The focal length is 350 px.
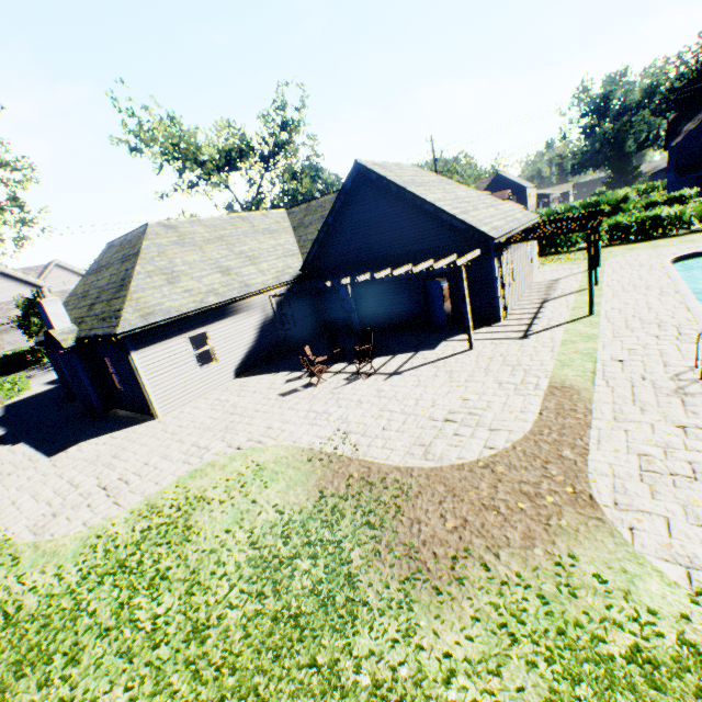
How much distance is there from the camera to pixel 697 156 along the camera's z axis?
4684cm

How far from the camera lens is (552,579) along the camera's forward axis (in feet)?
14.5

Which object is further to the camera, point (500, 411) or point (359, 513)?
point (500, 411)

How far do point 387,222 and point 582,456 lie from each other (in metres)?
12.7

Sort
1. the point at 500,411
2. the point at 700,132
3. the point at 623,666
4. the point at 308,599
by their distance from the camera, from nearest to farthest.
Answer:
the point at 623,666
the point at 308,599
the point at 500,411
the point at 700,132

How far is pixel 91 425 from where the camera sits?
1440 centimetres

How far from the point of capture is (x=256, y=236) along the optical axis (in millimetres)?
20781

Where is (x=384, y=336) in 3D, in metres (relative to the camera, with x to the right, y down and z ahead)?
(1.61, -0.71, 16.92)

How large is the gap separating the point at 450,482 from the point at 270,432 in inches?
215

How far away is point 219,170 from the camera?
125ft

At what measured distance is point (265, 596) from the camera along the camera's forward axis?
16.6 feet

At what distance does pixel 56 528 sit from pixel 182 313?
8.01 metres

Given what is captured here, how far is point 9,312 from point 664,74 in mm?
120829

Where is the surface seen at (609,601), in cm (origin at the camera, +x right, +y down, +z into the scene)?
(298, 290, 405)

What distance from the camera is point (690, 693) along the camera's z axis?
125 inches

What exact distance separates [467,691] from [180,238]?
19.6 metres

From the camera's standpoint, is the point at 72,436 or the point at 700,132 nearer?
the point at 72,436

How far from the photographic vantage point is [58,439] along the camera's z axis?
1367 cm

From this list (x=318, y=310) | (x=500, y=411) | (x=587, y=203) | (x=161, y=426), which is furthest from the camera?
(x=587, y=203)

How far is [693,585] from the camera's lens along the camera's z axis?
4008mm

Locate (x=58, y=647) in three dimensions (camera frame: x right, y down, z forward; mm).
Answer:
(-4232, 4296, 5082)

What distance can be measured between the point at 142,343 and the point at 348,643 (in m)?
12.1

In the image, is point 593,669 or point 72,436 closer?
point 593,669
